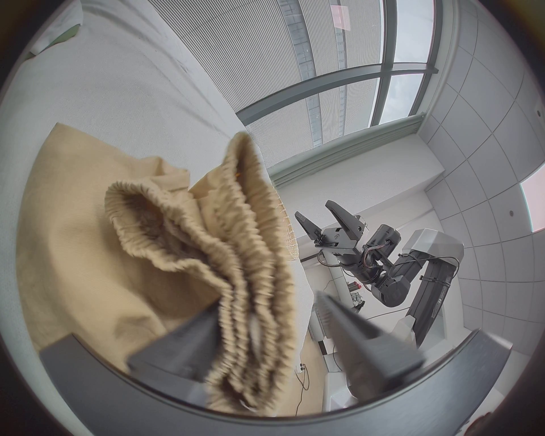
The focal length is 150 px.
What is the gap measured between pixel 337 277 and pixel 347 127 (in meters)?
2.140

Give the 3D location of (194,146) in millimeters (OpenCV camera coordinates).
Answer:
(-171, -156, 280)

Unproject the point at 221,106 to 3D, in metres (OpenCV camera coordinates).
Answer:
(-0.263, -0.587, 0.634)

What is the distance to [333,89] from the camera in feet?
3.384

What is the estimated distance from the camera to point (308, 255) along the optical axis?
232.8 cm

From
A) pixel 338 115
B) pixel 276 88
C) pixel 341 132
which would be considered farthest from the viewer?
pixel 341 132

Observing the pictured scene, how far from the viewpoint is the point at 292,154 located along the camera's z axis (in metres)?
1.722

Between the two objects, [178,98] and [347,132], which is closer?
[178,98]

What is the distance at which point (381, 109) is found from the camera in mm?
1312

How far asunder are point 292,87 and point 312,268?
2.470 meters

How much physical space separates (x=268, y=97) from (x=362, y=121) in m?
1.260

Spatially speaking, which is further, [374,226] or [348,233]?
[374,226]

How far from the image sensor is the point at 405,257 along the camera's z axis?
0.238 meters

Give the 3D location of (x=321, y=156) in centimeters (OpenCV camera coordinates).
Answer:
(60.9, -75.3, 167.6)

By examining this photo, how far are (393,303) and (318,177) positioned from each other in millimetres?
1897

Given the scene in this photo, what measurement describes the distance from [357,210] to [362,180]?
41.8cm

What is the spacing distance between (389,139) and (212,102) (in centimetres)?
236.9

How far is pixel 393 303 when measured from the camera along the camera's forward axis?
21.3cm

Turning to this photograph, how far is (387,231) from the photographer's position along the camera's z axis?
0.253 meters

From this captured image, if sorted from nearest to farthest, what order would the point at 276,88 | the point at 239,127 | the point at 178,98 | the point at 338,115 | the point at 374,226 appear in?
the point at 178,98, the point at 239,127, the point at 276,88, the point at 338,115, the point at 374,226

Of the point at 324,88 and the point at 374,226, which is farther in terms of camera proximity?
the point at 374,226

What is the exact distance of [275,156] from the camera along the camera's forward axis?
5.447 feet

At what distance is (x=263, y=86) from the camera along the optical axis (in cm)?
96.7
